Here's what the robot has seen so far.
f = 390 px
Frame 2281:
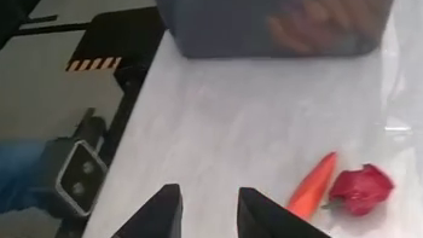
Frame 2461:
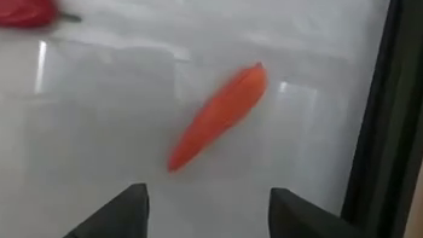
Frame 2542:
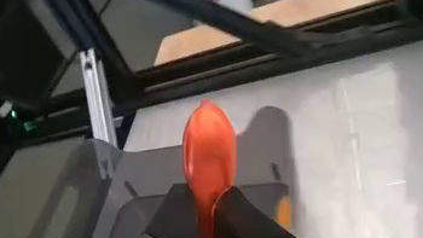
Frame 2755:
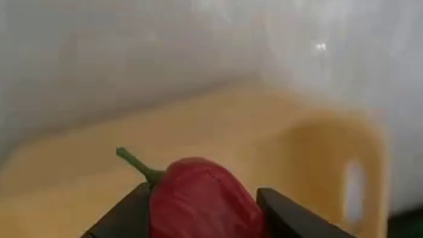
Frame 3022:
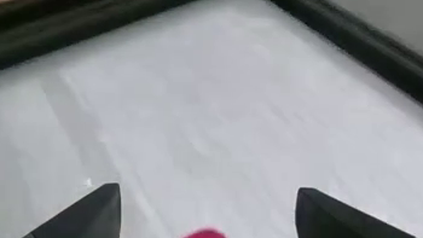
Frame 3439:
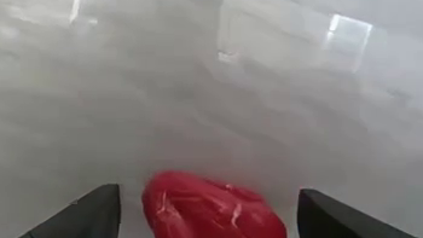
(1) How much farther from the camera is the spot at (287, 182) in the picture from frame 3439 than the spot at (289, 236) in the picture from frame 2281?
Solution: 3.6 centimeters
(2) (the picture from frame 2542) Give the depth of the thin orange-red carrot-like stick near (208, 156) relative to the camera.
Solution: 9.7 centimeters
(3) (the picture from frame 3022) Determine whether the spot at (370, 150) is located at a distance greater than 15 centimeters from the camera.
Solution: yes
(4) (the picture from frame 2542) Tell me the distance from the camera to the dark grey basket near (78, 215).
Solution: 33.6 centimeters
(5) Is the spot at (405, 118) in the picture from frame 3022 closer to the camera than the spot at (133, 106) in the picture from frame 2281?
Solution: yes
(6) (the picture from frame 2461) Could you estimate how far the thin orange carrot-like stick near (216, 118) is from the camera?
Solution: 16.4 centimeters
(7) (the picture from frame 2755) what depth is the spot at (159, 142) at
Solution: 17.9 centimeters
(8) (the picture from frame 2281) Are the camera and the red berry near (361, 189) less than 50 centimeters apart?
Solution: yes
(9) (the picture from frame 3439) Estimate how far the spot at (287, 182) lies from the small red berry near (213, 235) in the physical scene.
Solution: 2.9 centimeters
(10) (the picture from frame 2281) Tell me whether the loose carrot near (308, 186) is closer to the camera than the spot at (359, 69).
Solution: yes
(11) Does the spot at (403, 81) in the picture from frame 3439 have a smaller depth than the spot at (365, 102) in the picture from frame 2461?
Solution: yes
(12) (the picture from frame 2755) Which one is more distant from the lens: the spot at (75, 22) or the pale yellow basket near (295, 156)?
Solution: the pale yellow basket near (295, 156)
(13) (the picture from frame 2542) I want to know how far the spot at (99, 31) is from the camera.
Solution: 45.2 centimeters
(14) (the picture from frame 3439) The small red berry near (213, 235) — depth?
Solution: 9.6 centimeters
